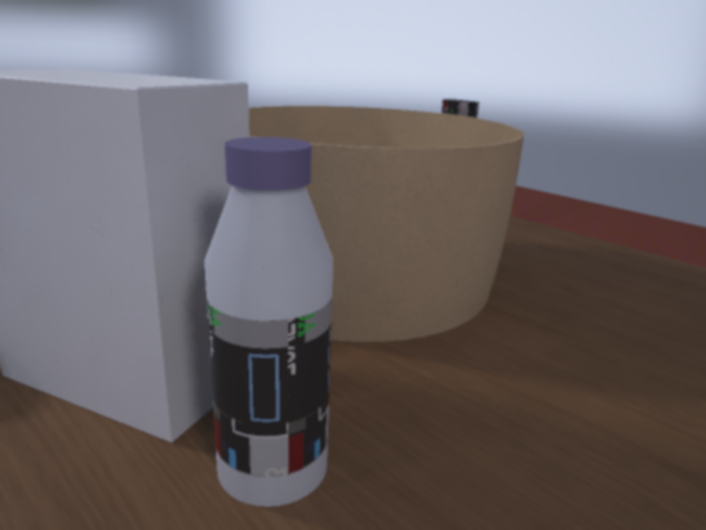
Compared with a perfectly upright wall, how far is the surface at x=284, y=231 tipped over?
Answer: 21 degrees
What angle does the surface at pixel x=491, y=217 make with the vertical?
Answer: 2 degrees
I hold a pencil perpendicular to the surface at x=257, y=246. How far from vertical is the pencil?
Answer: 69 degrees
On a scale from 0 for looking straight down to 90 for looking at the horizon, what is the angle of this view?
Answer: 69 degrees
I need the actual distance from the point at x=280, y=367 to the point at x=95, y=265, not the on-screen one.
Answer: 9.9 cm
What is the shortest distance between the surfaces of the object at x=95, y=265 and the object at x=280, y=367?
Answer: 2.4 cm
